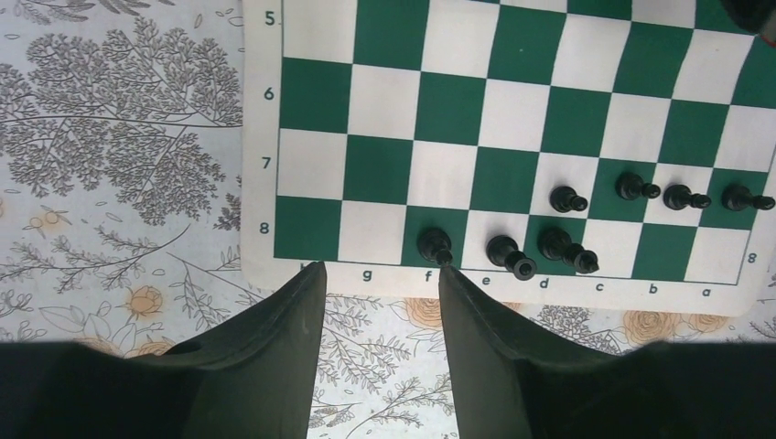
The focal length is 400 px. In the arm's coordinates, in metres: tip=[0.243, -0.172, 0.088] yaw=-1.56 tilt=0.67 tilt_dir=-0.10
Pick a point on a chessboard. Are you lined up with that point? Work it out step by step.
Chessboard: at (437, 109)
Where the gripper would land if it went straight down: (373, 226)
Offset right in the image ≈ 0.036 m
Offset up in the image ≈ 0.067 m
Image right, in the arm's axes = (cos(yaw), sin(yaw)) = (cos(-1.56), sin(-1.56)) = (0.011, -1.000)
Image up, in the arm's axes = (-sin(yaw), cos(yaw)) = (1.000, 0.011)
Move = offset right * image right + offset up * image up = 0.036 * (0.011, -1.000) + 0.067 * (1.000, 0.011) = (0.067, -0.035) m
New position = tip + move = (0.243, -0.172) + (0.067, -0.035) = (0.310, -0.207) m
Distance to move = sqrt(0.067^2 + (-0.035)^2) = 0.076 m
Lined up (within 0.02 m)? 0.076 >= 0.02, so no
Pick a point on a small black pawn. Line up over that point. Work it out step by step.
Small black pawn: at (566, 201)
Where the gripper would land if it went straight down: (373, 226)
Offset right in the image ≈ 0.110 m
Offset up in the image ≈ 0.016 m
Image right, in the arm's axes = (cos(yaw), sin(yaw)) = (cos(-1.56), sin(-1.56)) = (0.011, -1.000)
Image up, in the arm's axes = (-sin(yaw), cos(yaw)) = (1.000, 0.011)
Move = offset right * image right + offset up * image up = 0.110 * (0.011, -1.000) + 0.016 * (1.000, 0.011) = (0.017, -0.110) m
New position = tip + move = (0.243, -0.172) + (0.017, -0.110) = (0.260, -0.282) m
Distance to move = sqrt(0.017^2 + (-0.110)^2) = 0.111 m
Lined up before moving (within 0.02 m)? 0.111 >= 0.02, so no
